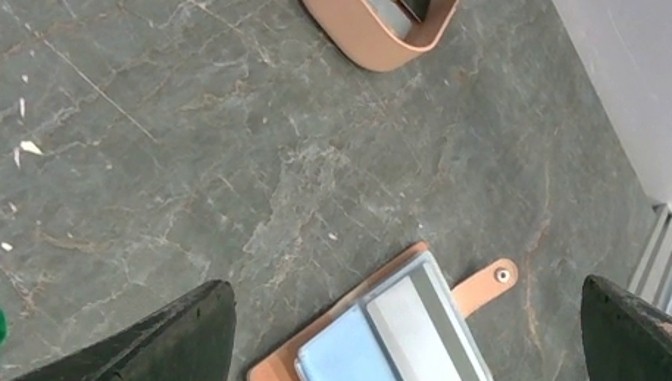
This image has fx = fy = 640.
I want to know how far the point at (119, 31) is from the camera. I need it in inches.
About 12.5 inches.

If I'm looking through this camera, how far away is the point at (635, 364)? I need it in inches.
About 4.1 inches.

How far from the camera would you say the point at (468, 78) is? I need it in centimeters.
About 51.9 centimeters.

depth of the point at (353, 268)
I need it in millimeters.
About 370 millimeters.

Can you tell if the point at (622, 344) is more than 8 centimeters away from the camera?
Yes.

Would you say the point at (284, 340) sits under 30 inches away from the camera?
Yes.

